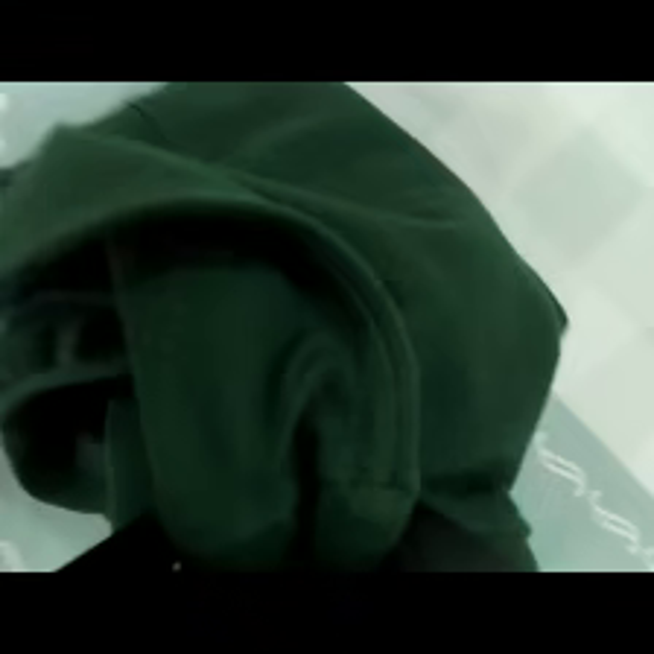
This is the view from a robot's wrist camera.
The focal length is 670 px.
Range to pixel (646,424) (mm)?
279 millimeters.
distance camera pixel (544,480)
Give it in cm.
29.1 centimeters.
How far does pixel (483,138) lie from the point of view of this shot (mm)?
270 millimeters.
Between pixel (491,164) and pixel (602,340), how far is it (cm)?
8.5 centimeters.
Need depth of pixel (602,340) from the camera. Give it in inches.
10.9 inches.
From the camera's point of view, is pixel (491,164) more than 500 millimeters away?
No.
